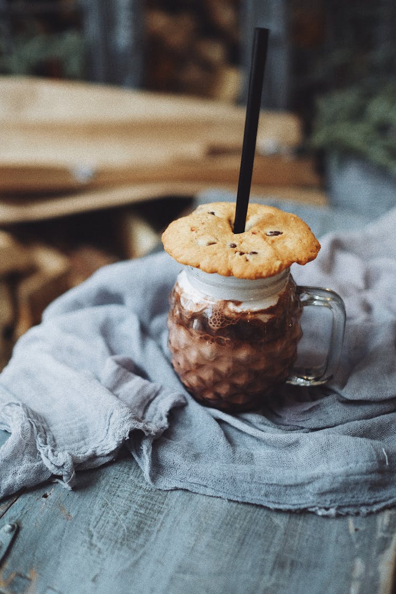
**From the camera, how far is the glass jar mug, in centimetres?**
48.6

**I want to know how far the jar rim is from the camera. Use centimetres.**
47.4

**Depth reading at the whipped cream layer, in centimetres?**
48.1

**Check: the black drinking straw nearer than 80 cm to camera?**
yep

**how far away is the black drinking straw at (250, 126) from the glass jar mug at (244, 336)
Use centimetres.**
13.0

